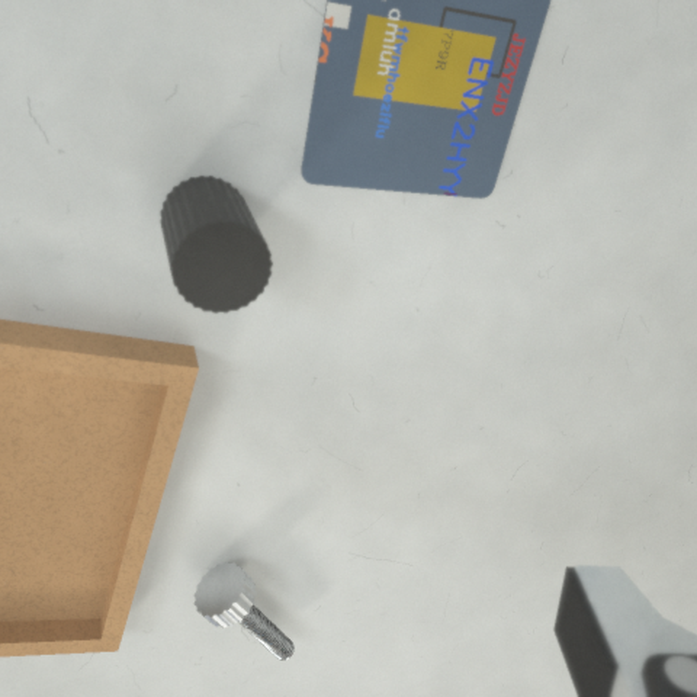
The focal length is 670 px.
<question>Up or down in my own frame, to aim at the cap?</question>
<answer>Up</answer>
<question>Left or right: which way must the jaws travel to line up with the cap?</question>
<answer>Left</answer>
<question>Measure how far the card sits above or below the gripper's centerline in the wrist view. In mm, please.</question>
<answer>56 mm up</answer>
